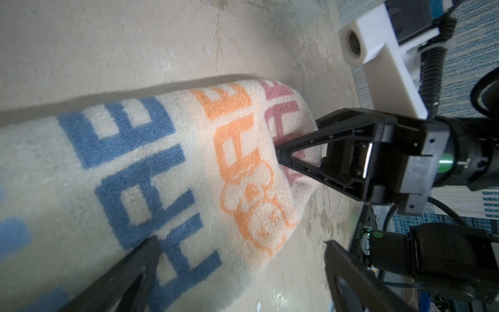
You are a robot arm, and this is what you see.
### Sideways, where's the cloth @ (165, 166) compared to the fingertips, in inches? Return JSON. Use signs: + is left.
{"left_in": 1.5}

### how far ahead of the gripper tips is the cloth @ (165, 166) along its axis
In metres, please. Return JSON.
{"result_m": 0.020}

